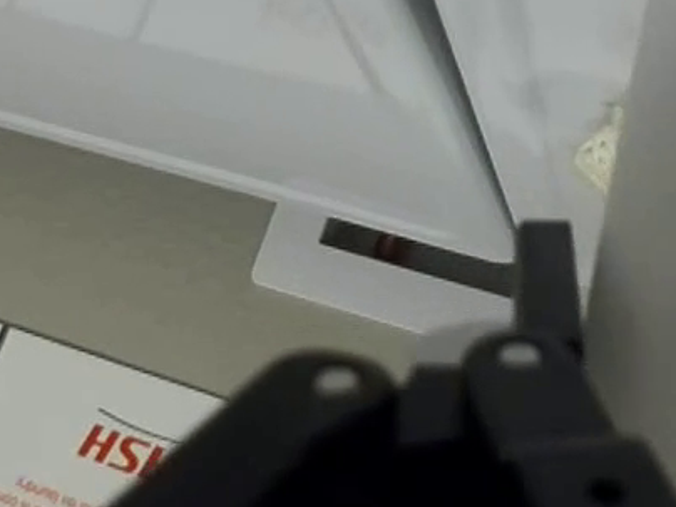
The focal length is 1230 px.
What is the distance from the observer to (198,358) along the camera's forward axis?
0.94 metres

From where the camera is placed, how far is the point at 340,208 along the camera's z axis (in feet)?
2.52

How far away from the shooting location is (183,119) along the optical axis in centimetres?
69.0

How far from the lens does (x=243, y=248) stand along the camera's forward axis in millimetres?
950

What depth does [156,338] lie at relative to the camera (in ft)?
3.12

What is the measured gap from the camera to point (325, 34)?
18.76 inches

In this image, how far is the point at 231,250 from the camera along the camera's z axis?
95.2 centimetres

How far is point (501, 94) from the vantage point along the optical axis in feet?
1.55
